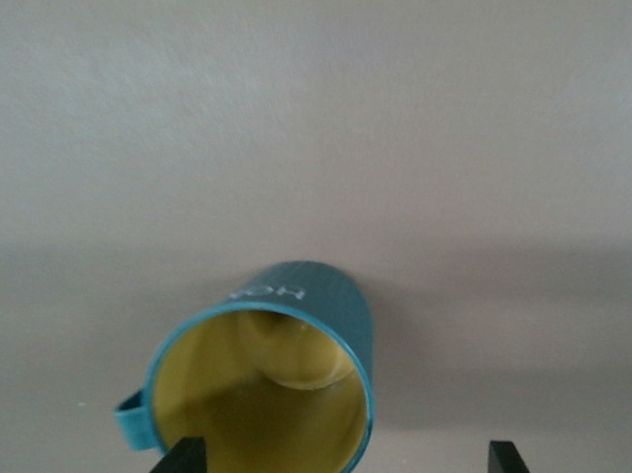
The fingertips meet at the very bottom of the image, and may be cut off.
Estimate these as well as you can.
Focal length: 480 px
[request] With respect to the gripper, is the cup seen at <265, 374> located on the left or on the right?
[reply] Easy: left.
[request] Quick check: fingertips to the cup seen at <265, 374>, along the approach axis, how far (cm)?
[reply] About 10.3 cm, forward only.
